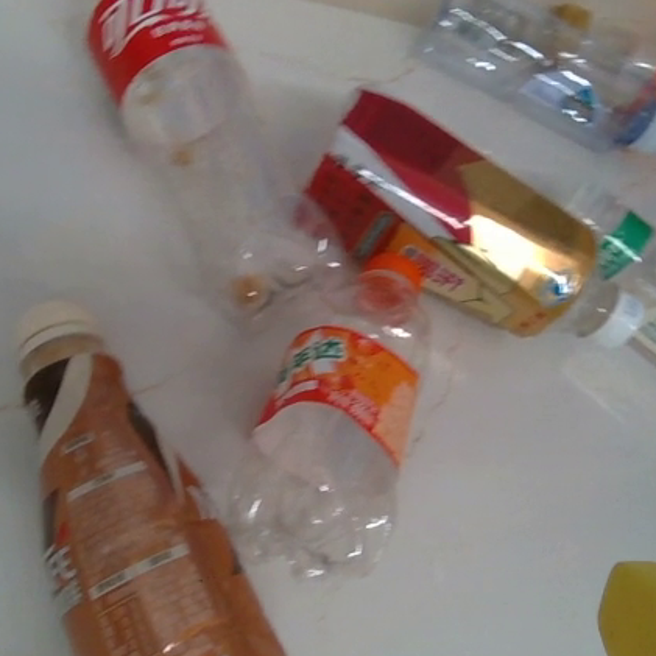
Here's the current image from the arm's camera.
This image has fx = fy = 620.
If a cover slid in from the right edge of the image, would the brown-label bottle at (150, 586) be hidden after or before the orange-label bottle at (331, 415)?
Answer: after
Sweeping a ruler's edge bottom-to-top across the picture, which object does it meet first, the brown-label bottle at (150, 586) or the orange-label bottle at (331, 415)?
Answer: the brown-label bottle
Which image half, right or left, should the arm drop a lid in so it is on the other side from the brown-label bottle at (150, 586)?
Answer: right
